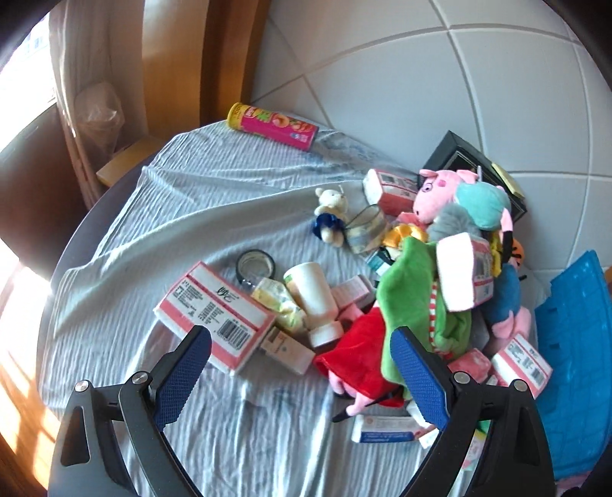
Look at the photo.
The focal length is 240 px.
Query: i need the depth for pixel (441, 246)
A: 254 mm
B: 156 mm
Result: A
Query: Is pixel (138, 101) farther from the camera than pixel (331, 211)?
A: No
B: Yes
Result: B
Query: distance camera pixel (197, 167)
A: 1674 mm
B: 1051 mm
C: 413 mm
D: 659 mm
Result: C
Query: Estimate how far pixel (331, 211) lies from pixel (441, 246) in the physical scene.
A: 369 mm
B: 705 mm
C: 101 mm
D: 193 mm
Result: D
